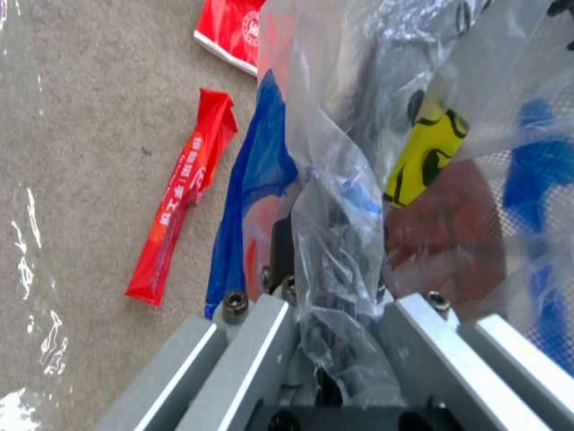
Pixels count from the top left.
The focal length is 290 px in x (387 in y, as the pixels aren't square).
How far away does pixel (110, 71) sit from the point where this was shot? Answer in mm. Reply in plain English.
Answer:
The camera is 382 mm from pixel (110, 71).
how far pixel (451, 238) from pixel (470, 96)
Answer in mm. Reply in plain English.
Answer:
Estimated: 93 mm.
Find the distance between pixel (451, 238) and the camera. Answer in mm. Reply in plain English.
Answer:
Around 207 mm.
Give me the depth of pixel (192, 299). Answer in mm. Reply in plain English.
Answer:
391 mm.
